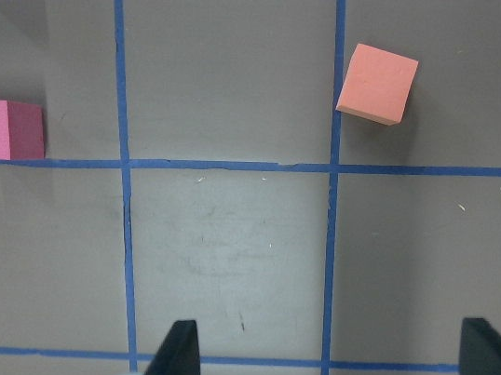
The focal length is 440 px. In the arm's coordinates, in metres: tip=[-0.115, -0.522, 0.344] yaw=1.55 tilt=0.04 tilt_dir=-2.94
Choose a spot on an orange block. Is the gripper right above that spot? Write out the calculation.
Orange block: pixel (377, 84)
Going straight down, the gripper lands at: (317, 206)
Gap right in the picture ≈ 0.058 m
Gap up in the picture ≈ 0.126 m
Picture right, in the arm's axes = (cos(yaw), sin(yaw)) = (cos(1.55), sin(1.55)) = (0.021, 1.000)
Picture up, in the arm's axes = (-sin(yaw), cos(yaw)) = (-1.000, 0.021)
Move = gap right × picture right + gap up × picture up = 0.058 × (0.021, 1.000) + 0.126 × (-1.000, 0.021) = (-0.125, 0.061) m
Goal = tip + move = (-0.115, -0.522) + (-0.125, 0.061) = (-0.240, -0.461) m
Distance to move = √((-0.125)² + 0.061²) = 0.139 m
Lined up (within 0.02 m)? 0.139 ≥ 0.02, so no
